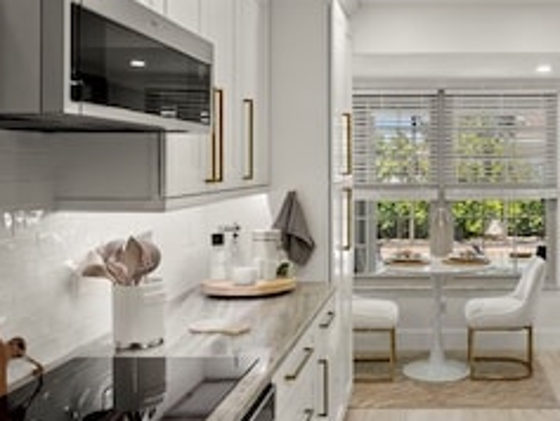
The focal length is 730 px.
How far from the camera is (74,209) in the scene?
231cm

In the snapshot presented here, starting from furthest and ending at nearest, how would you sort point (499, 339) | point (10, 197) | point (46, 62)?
point (499, 339) → point (10, 197) → point (46, 62)

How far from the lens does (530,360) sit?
506 centimetres

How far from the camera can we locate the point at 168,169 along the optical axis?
89.7 inches

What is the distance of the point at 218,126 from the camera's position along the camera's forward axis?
2.79 meters

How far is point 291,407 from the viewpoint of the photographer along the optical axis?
8.26ft

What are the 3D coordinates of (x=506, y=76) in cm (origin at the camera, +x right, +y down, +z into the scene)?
(174, -103, 540)

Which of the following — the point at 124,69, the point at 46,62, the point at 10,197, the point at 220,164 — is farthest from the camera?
the point at 220,164

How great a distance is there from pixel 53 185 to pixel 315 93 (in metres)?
1.77

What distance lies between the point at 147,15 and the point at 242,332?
1.21m

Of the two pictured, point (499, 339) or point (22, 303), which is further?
point (499, 339)

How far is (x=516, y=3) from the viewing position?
14.1ft

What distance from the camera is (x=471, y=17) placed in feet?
14.3

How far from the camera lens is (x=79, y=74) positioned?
148cm

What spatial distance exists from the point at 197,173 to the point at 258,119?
41.5 inches

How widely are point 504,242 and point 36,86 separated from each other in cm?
490

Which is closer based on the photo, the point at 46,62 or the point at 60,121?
the point at 46,62

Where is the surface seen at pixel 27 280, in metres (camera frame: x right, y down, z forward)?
(-0.66, 0.18, 2.17)

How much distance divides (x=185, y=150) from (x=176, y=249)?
0.89m

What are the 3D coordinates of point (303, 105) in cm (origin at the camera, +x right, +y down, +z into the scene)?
(14, -54, 378)

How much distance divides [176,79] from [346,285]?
2413mm

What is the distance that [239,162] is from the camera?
318 centimetres

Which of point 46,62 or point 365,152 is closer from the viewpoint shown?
point 46,62
